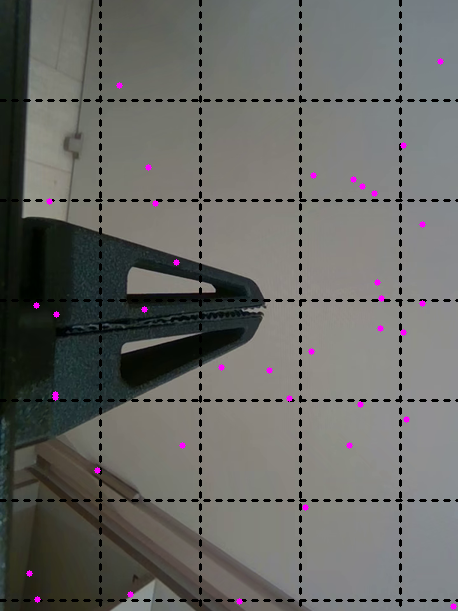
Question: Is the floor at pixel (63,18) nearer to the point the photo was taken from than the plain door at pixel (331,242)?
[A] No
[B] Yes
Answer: A

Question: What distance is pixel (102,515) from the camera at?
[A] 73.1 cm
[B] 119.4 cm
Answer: A

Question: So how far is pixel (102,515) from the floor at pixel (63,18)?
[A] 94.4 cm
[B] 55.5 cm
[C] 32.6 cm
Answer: A

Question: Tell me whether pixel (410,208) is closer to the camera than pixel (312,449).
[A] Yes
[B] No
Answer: A

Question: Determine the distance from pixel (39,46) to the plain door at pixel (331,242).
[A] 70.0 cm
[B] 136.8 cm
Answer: A

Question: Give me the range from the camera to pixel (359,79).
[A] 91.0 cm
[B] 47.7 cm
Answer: B

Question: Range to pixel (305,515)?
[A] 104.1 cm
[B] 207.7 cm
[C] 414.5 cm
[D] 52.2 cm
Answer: D

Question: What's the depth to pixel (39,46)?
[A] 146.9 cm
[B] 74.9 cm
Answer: B

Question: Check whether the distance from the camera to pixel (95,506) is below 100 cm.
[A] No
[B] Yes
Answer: B

